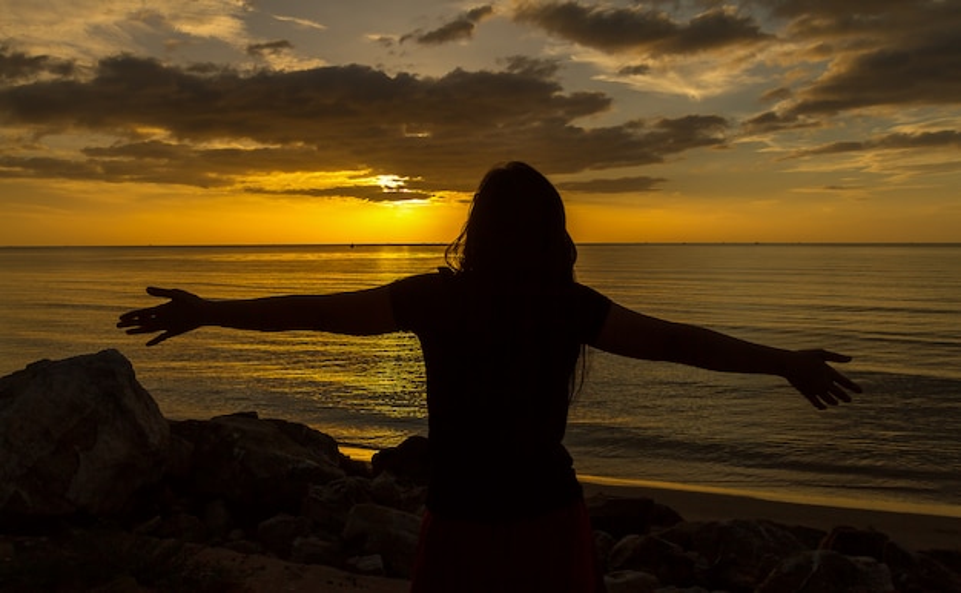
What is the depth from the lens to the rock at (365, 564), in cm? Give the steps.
Edges: (345, 564), (384, 564)
Physical size parallel to the image plane ≈ 37.0 cm
Size in pixels = 384 - 345 = 39 px
Focal length ≈ 790 px
Distance = focal length × physical size / size in pixels = 790 × 37.0 / 39 = 749.5 cm
